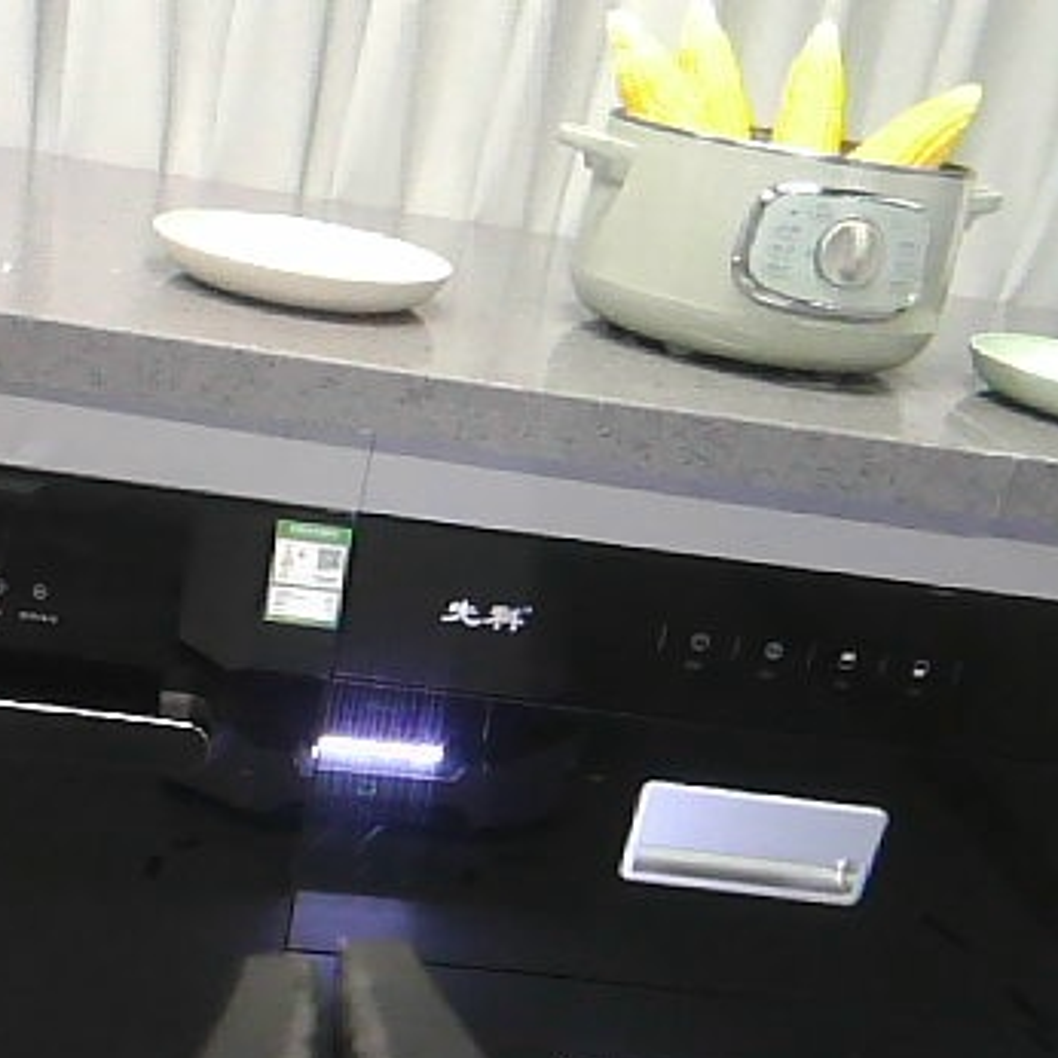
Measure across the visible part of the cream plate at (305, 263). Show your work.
Physical size ≈ 17.6 cm
Edges: (158, 234), (436, 290)
Size in the image = √((436 − 158)² + (290 − 234)²) = 284 px
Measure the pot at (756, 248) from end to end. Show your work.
Physical size ≈ 23.2 cm
Edges: (582, 220), (950, 280)
Size in the image = √((950 − 582)² + (280 − 220)²) = 373 px
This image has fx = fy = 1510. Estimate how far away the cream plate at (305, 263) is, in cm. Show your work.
Depth = focal length × physical size / size in the image = 1510 × 17.6 / 284 = 93.6 cm
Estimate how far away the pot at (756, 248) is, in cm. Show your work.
Depth = focal length × physical size / size in the image = 1510 × 23.2 / 373 = 93.9 cm
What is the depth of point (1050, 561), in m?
0.912
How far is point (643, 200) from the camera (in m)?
0.950
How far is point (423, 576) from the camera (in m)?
0.902
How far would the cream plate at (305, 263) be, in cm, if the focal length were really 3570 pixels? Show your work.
Depth = focal length × physical size / size in the image = 3570 × 17.6 / 284 = 221.2 cm
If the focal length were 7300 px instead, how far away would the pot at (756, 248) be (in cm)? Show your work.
Depth = focal length × physical size / size in the image = 7300 × 23.2 / 373 = 454.0 cm
